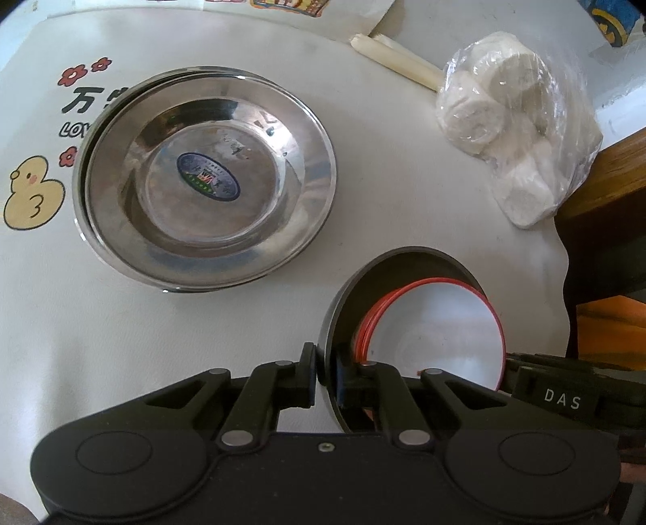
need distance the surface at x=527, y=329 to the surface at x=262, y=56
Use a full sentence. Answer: From the surface at x=527, y=329 to the surface at x=262, y=56 it is 405 millimeters.
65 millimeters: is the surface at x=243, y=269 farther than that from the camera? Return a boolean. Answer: true
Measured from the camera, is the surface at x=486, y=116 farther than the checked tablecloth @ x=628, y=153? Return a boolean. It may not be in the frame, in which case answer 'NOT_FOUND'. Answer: NOT_FOUND
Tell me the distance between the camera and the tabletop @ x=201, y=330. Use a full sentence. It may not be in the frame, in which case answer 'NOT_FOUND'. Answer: In this image, the depth of the tabletop @ x=201, y=330 is roughly 172 millimeters.
